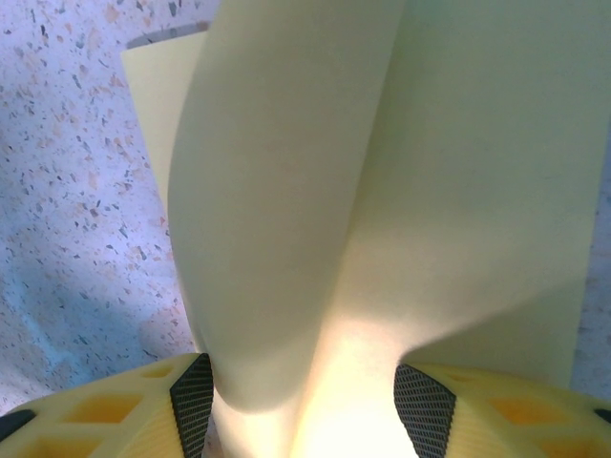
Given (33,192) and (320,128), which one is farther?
(33,192)

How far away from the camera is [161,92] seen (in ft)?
0.284

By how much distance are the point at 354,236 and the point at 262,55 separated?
0.132ft

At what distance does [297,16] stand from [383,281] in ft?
0.179

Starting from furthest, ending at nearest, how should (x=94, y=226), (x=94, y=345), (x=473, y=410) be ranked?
(x=94, y=345), (x=94, y=226), (x=473, y=410)

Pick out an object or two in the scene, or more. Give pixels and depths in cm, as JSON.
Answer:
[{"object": "sheet", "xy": [286, 191], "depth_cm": 8.0}]

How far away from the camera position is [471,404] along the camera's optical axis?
2.52 inches

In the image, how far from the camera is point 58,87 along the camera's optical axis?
0.332ft

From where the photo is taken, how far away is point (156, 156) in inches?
3.76

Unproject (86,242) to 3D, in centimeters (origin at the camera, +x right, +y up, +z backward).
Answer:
(-7.4, -0.3, -12.5)

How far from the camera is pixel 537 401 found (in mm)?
66

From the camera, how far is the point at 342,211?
0.258 ft

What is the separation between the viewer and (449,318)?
7.8 centimetres

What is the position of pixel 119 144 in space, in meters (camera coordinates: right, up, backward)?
(-0.050, 0.024, -0.100)

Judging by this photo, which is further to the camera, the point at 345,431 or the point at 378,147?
the point at 345,431

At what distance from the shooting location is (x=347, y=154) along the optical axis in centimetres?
7.3
